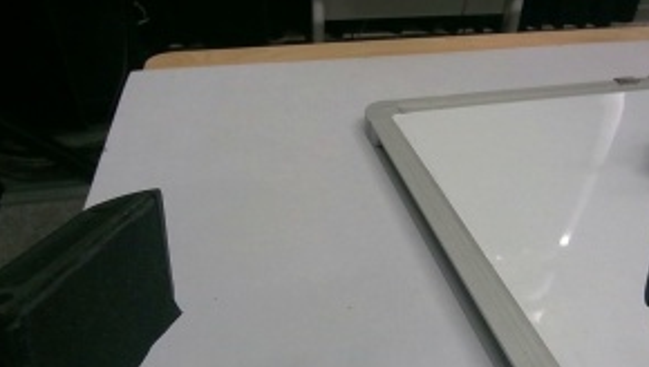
Quick sanity check: the point at (101, 327) more than 5 cm out from the camera? (Y/N)
Y
Quick sanity check: the point at (520, 126) more than 40 cm out from the camera? (Y/N)
N
Quick sanity check: the point at (428, 124) more than 70 cm out from the camera? (Y/N)
N
Quick sanity check: the point at (104, 361) more than 4 cm out from the camera? (Y/N)
Y
Quick sanity check: the point at (480, 330) more than 40 cm out from the camera? (Y/N)
N
Quick sanity check: the point at (21, 312) more than 10 cm out from the camera? (Y/N)
N
Determine the distance from the point at (130, 206) to the point at (428, 124).
about 26.0 cm
